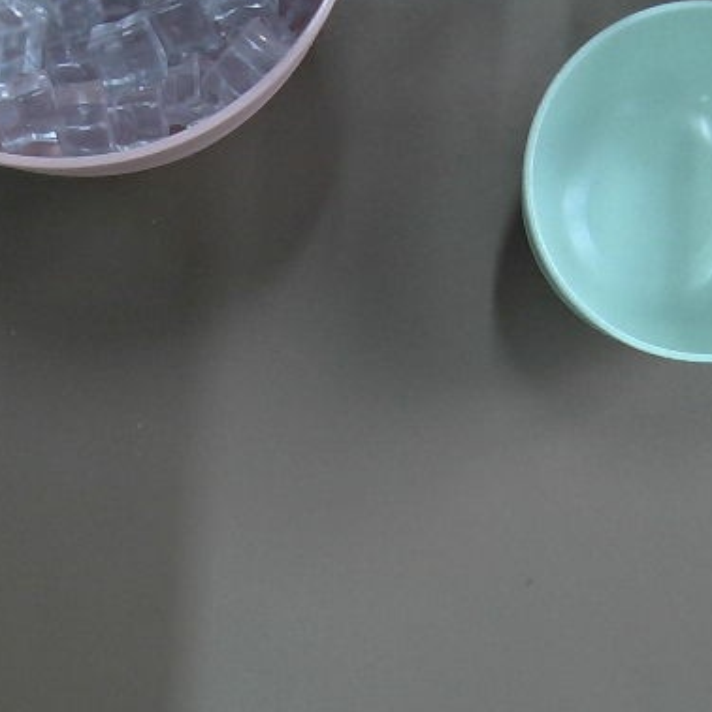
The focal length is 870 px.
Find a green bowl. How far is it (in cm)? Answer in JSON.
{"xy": [705, 183], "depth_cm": 37.0}
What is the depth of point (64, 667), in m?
0.367
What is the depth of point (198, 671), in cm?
36.9
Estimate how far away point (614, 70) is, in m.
0.339
